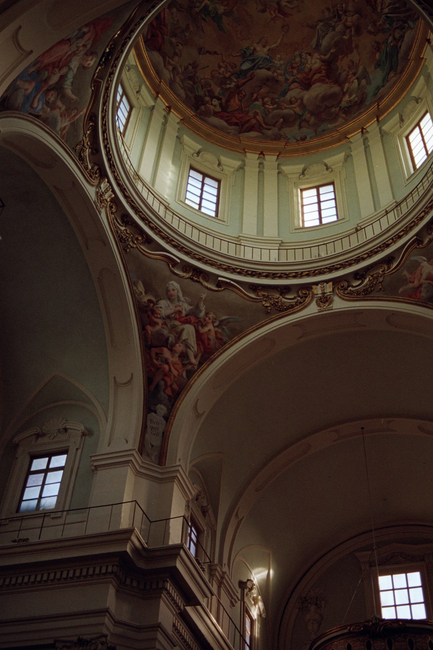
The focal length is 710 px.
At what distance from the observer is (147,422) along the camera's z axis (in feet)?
42.4

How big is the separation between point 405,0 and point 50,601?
13.3 meters

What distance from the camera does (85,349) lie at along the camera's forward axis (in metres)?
13.6

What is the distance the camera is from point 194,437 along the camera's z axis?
1355 centimetres

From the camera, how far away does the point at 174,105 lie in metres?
16.7

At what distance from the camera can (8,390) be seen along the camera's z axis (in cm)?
1389

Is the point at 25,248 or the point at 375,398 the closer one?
the point at 25,248

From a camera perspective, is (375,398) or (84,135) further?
(375,398)

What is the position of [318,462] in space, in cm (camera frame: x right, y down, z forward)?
(238, 320, 1647)

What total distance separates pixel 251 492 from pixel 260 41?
10499mm

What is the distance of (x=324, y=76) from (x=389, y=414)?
8077mm

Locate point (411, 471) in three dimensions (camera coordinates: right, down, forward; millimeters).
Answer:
(4575, 3420, 16562)

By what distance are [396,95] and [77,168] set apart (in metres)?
8.08

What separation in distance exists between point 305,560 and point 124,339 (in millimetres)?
8008

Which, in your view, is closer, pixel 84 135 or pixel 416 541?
pixel 84 135

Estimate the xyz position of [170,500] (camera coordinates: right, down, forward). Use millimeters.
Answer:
(-790, 3000, 12125)

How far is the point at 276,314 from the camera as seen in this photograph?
14.0m

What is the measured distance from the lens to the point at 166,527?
11.7 metres

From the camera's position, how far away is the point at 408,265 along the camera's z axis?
13.3m

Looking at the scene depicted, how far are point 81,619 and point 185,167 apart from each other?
393 inches

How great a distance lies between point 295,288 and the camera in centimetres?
1413
